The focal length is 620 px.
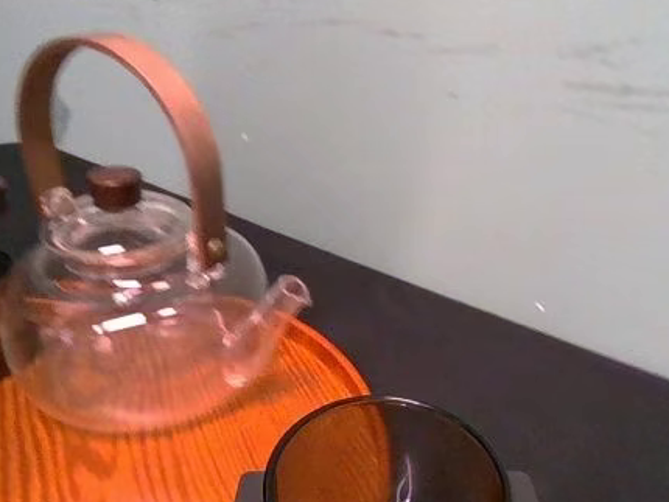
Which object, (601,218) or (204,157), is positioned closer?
(204,157)

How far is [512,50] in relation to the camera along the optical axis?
384mm

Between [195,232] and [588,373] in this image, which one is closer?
[195,232]

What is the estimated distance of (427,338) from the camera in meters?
0.409

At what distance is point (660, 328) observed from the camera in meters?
0.371

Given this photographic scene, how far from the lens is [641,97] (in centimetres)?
34.2

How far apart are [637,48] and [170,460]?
33.1 cm

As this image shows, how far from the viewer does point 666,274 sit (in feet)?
1.180

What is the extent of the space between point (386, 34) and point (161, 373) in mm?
279

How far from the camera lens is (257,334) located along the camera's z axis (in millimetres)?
307

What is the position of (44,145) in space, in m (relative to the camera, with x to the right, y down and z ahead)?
(-0.158, -0.057, 0.348)

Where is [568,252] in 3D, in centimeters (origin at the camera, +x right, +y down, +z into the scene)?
(15.4, 0.1, 39.7)

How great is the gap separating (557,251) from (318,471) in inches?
10.74

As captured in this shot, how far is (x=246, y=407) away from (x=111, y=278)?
0.101m

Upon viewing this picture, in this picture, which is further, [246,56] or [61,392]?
[246,56]

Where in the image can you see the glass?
[391, 493]

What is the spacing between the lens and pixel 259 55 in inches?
20.62

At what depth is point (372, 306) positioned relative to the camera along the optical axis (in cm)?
44.7
